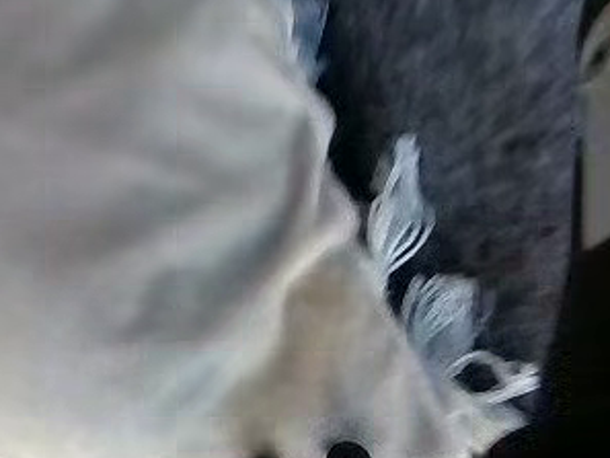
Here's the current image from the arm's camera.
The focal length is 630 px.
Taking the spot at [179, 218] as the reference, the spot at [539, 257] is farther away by 3.7 centimetres.
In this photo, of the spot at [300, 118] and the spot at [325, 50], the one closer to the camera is the spot at [300, 118].
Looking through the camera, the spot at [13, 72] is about 12.4 centimetres away.
